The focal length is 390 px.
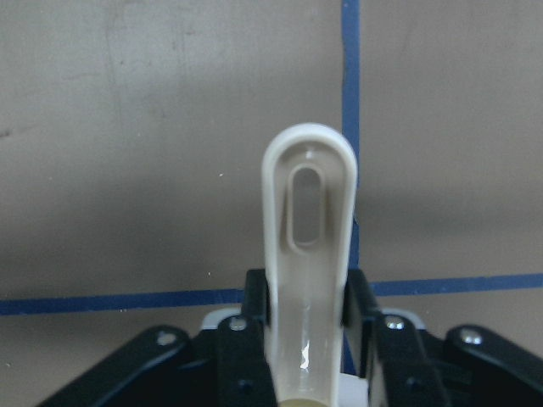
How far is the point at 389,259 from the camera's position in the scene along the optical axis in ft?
0.767

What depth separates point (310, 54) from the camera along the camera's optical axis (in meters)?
0.217

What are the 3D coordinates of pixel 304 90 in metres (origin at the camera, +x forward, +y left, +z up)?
(0.219, -0.016, 0.063)

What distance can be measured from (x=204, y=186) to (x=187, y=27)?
8.8 centimetres

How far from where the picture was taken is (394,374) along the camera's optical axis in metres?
0.084

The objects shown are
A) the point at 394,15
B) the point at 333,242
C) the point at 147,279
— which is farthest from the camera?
the point at 147,279

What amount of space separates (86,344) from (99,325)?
0.050 ft

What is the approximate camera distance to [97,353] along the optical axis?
0.241 metres

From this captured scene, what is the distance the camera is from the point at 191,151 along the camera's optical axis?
0.224 metres

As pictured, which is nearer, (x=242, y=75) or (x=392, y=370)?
(x=392, y=370)

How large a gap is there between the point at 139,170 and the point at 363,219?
13.3 centimetres

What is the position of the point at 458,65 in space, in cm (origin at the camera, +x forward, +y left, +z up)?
(21.9, -10.2, 7.6)

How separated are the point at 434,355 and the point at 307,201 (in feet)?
0.434

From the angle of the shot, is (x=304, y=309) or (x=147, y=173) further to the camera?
(x=147, y=173)

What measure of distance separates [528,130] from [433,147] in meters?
0.056

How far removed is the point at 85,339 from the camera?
9.42 inches

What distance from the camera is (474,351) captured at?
9.9 cm

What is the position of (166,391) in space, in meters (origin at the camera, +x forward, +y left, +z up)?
(0.098, 0.027, -0.047)

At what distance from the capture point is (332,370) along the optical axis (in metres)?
0.164

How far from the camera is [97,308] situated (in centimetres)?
23.7

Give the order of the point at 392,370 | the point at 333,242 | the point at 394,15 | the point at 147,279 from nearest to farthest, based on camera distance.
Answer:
the point at 392,370 < the point at 333,242 < the point at 394,15 < the point at 147,279

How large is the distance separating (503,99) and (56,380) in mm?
315

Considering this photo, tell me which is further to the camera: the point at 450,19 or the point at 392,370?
the point at 450,19
